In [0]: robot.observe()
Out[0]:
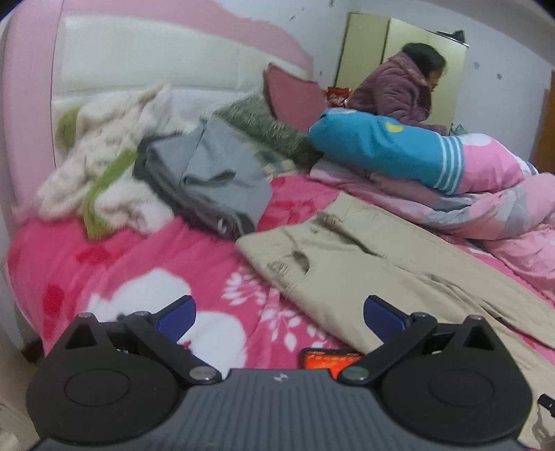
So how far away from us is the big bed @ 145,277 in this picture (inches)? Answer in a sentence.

I'd estimate 11.5 in.

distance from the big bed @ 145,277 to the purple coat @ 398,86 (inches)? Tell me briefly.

Somewhere around 40.4 in.

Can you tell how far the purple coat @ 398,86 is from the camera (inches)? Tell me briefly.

31.5 in, roughly.

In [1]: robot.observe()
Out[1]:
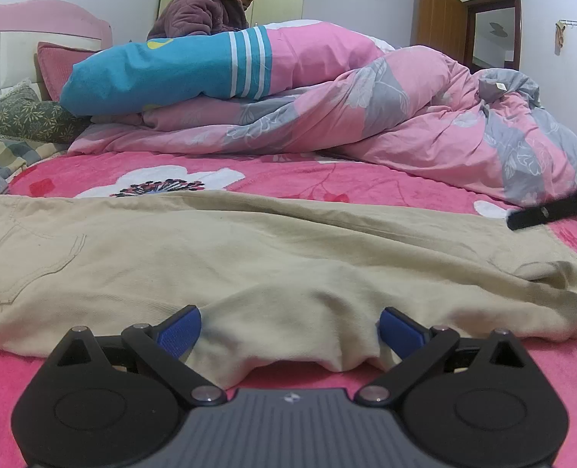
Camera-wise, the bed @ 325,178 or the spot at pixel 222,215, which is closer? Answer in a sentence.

Pretty sure it's the spot at pixel 222,215.

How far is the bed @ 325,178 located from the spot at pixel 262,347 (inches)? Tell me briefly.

Around 14.3 in.

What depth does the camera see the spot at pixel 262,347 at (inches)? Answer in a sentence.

It's about 4.8 in away.

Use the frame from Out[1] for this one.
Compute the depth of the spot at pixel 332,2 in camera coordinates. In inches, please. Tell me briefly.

71.4 in.

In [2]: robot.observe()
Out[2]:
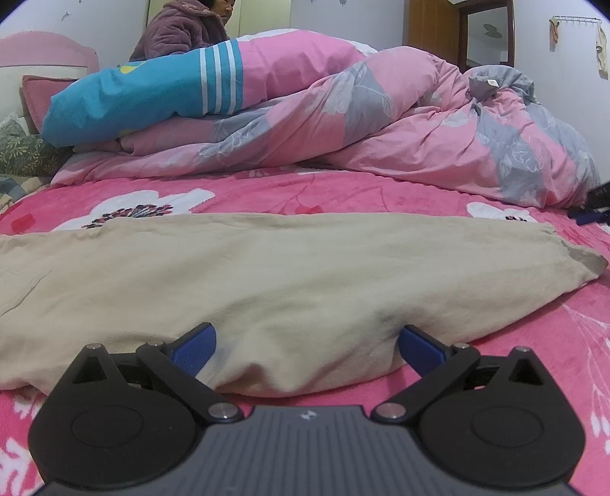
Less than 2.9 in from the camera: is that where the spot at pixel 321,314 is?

No

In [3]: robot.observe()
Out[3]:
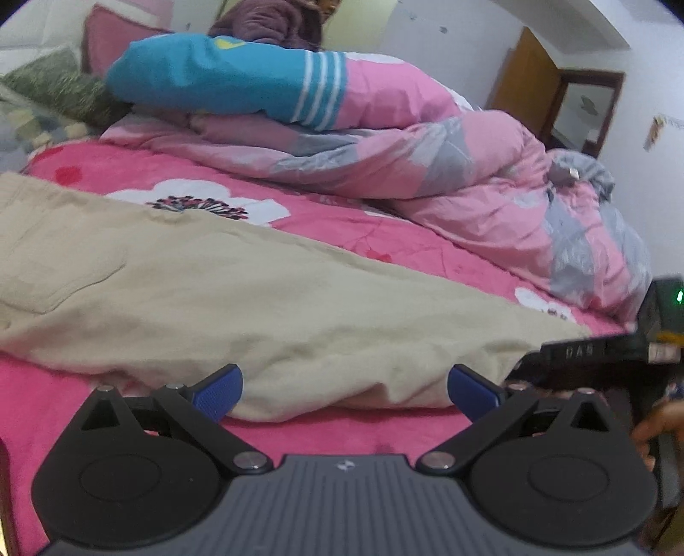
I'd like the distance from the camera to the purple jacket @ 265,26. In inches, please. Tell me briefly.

About 23.3 in from the camera.

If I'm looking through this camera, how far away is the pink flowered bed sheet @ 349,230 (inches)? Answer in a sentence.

It's roughly 18.0 in from the lens.

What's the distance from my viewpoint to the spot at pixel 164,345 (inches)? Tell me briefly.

Around 5.7 in.

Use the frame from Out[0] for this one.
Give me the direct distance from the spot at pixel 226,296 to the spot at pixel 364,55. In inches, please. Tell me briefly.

Straight line: 87.8 in.

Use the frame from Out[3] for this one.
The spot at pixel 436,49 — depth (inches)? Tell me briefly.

74.0 in from the camera.

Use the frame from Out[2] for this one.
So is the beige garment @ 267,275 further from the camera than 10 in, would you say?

No

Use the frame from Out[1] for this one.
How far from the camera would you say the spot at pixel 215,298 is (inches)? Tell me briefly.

Roughly 6.1 in from the viewpoint.

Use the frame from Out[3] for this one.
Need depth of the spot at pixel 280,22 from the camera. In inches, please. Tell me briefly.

Maybe 24.0 in.

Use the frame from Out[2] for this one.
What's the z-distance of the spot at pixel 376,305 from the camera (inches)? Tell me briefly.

Somewhere near 6.0 in.

